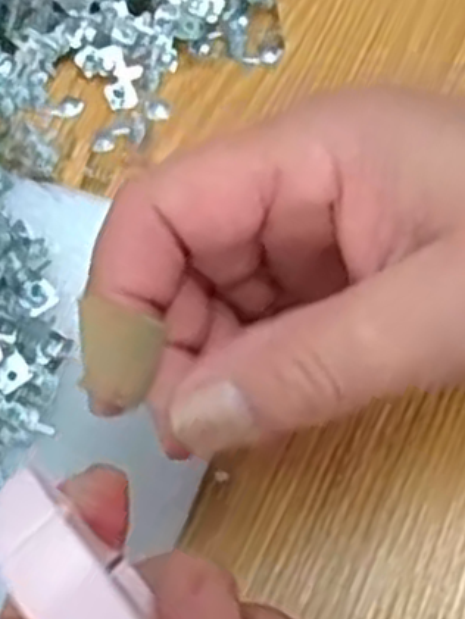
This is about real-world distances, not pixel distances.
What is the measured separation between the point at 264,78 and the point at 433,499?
15.3cm

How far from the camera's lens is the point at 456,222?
20.3cm

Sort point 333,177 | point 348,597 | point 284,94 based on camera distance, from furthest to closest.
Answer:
point 284,94 → point 348,597 → point 333,177

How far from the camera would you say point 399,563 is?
11.29 inches

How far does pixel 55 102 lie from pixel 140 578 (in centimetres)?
17.6

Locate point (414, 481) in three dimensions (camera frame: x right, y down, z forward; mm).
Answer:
(51, 48, 295)

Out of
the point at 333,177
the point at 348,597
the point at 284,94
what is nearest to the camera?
the point at 333,177

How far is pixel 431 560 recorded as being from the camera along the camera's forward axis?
0.941 feet

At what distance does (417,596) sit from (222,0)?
20.9cm

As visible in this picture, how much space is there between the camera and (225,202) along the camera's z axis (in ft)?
0.679

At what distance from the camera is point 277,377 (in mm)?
204

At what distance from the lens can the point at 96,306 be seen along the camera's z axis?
8.31 inches

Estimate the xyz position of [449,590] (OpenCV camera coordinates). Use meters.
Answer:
(0.058, 0.075, 0.284)

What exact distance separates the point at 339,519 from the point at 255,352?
0.099m

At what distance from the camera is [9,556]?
0.667 ft

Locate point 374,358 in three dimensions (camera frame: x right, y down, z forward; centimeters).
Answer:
(2.8, 0.9, 20.3)

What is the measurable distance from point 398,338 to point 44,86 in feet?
0.649

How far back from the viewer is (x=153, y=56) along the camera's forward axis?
0.352 meters

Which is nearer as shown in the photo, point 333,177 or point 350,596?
point 333,177

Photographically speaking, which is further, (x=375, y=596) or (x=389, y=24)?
(x=389, y=24)

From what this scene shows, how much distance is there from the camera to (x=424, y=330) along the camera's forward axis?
20.4 centimetres

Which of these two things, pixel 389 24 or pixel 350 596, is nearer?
pixel 350 596
